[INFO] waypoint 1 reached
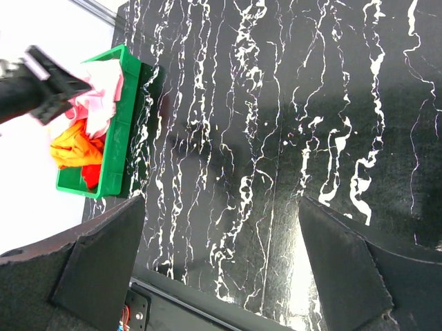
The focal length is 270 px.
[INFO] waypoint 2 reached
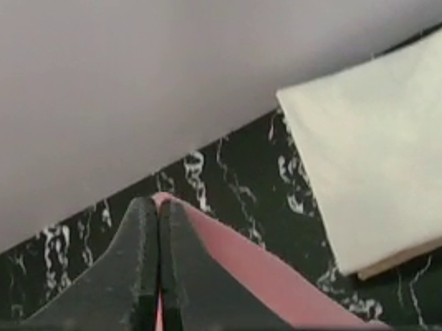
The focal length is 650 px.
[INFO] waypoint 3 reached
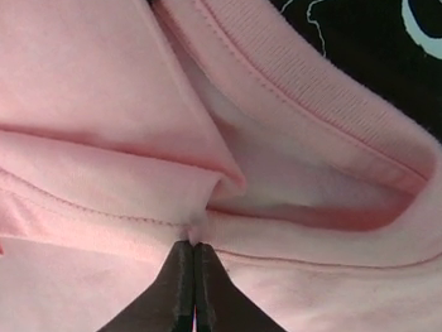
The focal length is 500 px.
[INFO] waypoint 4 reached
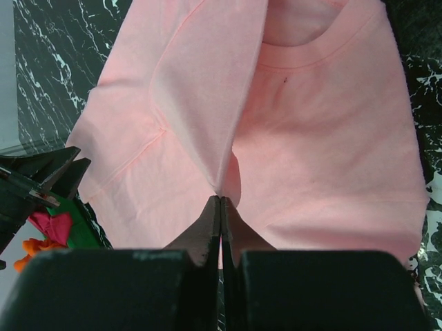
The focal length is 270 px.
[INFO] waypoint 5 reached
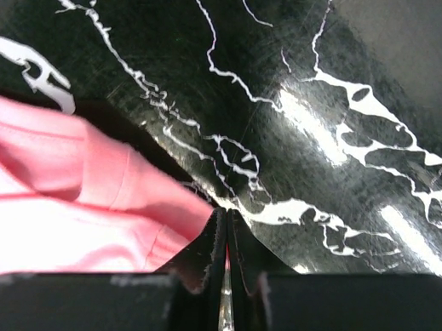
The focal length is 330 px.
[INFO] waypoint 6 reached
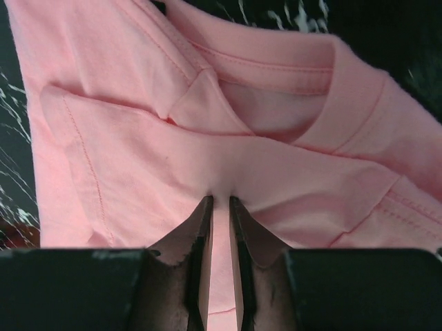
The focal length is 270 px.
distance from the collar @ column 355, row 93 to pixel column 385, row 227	6cm
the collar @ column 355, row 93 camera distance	10cm
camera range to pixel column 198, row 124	13cm
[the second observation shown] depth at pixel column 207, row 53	70cm
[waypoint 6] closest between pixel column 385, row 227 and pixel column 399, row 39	pixel column 399, row 39
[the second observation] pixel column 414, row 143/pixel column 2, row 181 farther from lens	pixel column 2, row 181
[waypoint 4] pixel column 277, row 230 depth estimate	26cm
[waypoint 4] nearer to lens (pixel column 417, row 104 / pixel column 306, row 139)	pixel column 417, row 104
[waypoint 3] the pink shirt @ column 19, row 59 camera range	13cm
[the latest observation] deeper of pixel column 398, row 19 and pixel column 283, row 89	pixel column 283, row 89
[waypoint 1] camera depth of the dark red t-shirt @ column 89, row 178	70cm
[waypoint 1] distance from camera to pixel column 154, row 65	65cm
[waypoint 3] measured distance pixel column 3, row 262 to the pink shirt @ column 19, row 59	10cm
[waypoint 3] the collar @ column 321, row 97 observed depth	11cm
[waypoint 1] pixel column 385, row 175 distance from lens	32cm
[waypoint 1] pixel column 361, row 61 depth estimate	36cm
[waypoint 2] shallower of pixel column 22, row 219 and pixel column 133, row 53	pixel column 133, row 53
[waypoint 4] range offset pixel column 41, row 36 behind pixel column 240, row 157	21cm
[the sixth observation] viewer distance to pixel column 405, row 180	10cm
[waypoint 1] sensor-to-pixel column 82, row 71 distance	66cm
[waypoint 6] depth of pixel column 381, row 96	9cm
